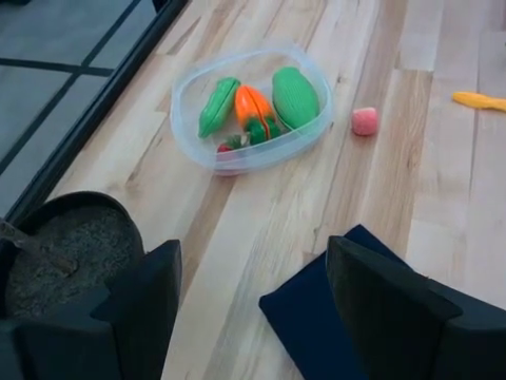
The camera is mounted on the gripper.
The plant pot at pixel x=63, y=260 is how far from the camera?
Answer:
25.3 cm
How should I move, left or right, to get my gripper in line with the plant pot at pixel x=63, y=260?
Answer:
left
What's the along-axis gap between the gripper tips and the orange carrot at pixel x=251, y=106?
Answer:
28.8 cm
How far above or below the gripper's pointing line is the plant pot at pixel x=63, y=260 in the wrist camera image?
Answer:
down by 7.7 cm
